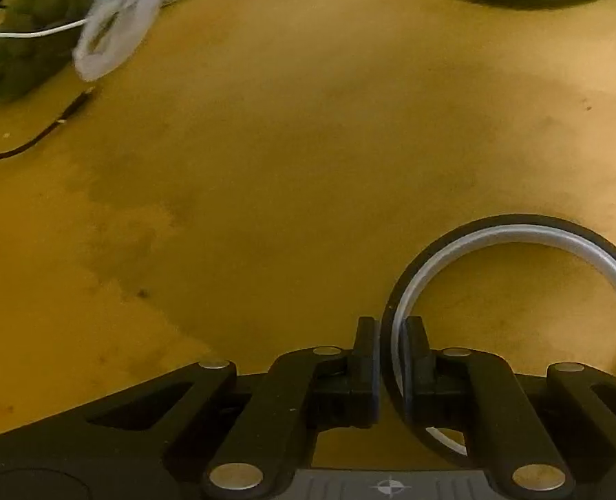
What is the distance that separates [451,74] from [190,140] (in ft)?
0.420

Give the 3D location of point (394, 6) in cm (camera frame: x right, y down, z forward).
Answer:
(3.9, -11.7, 22.6)

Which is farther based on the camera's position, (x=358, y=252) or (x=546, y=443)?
(x=358, y=252)

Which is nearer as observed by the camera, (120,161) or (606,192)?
(606,192)

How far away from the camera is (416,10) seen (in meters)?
0.220

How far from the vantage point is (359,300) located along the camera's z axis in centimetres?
18.1

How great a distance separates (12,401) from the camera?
0.234 meters

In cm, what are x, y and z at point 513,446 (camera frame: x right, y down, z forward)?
(2.7, 2.8, 6.3)

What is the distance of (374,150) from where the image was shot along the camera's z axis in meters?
0.203

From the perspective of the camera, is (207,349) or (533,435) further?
(207,349)

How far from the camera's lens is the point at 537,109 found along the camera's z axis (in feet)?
0.592

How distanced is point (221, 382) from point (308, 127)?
0.152 metres

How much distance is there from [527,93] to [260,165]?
0.384 feet

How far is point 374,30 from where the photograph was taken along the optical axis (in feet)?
0.740

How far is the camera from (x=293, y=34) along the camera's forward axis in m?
0.245

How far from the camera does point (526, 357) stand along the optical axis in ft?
0.486

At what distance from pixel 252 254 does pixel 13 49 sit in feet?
0.871
